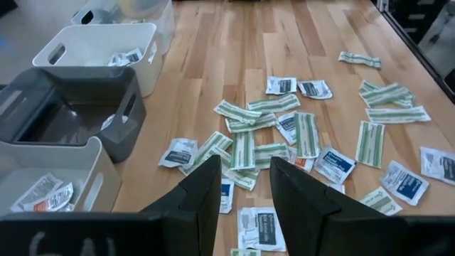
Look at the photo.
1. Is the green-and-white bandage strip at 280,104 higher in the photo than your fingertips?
yes
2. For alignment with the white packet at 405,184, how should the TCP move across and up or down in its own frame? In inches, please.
right by 8.9, down by 4.6
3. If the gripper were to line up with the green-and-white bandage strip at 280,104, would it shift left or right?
right
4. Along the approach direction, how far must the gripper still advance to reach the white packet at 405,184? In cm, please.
16.6
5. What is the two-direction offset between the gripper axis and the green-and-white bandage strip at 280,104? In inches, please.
right by 3.1, down by 1.6
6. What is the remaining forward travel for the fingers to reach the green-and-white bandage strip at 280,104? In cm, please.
30.4
